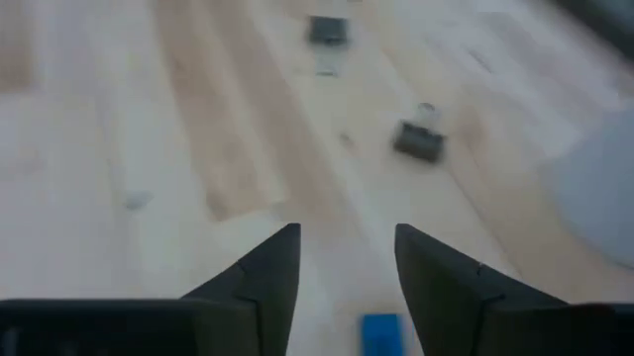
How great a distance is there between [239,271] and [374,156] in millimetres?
172

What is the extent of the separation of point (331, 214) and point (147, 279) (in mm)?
112

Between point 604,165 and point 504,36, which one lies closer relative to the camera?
point 604,165

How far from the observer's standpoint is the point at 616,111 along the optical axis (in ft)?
0.890

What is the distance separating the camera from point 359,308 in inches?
6.96

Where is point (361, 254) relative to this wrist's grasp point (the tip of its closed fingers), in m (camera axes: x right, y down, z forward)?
(0.015, 0.026, 0.083)

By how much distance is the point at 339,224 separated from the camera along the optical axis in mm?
200

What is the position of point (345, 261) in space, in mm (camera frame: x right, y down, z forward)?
(16, 48, 189)

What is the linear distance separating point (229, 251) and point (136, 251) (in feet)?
0.173

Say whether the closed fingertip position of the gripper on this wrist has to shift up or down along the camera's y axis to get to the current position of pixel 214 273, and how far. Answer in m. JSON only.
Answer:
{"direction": "down", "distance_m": 0.034}

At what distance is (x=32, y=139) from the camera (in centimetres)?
21.3

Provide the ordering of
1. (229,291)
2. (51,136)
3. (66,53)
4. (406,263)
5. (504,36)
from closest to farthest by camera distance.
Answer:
(229,291), (406,263), (51,136), (66,53), (504,36)

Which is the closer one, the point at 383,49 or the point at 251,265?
the point at 251,265

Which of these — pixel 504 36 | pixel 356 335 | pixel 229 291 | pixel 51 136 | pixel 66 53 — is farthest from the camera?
pixel 504 36

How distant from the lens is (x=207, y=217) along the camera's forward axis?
0.196 meters

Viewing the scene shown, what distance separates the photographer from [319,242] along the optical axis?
7.62 inches

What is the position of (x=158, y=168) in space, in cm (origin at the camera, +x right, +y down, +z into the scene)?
(-10.5, -0.8, 21.0)

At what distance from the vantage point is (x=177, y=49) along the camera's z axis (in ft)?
0.874

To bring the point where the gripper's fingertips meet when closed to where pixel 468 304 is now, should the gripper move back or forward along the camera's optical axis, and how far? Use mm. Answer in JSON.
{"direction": "back", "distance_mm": 46}

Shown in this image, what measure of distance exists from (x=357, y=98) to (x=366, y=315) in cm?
16.2

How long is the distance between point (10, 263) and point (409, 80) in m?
0.294

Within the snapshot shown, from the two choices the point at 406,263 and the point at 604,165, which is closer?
the point at 406,263

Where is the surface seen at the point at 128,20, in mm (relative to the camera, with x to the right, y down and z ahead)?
(-168, -142, 280)

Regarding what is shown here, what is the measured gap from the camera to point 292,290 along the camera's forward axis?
0.089 m

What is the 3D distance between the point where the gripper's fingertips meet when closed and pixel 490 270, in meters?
0.047

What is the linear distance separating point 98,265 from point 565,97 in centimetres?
37.0

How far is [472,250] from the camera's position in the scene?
0.199 metres
